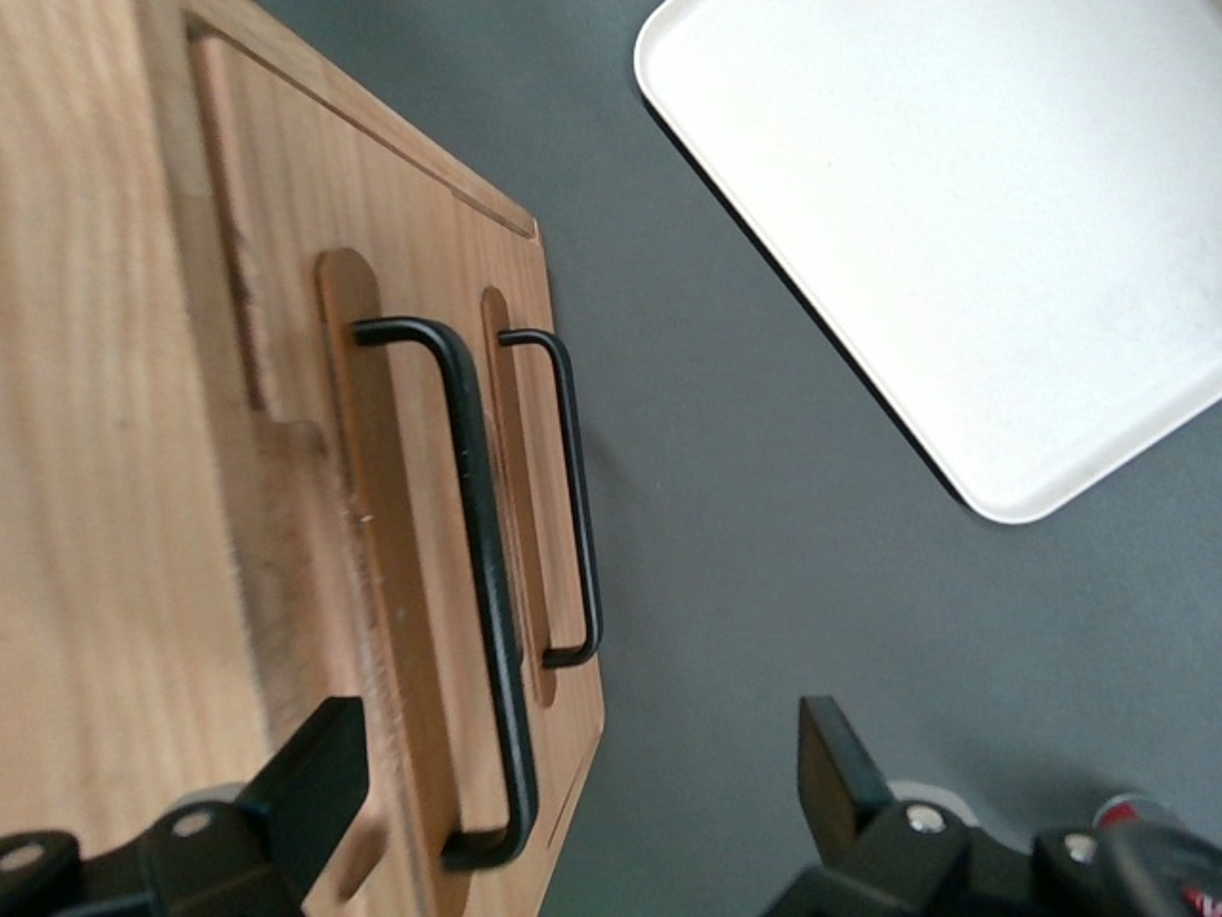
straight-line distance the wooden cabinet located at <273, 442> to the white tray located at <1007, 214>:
426 mm
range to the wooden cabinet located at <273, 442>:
175 mm
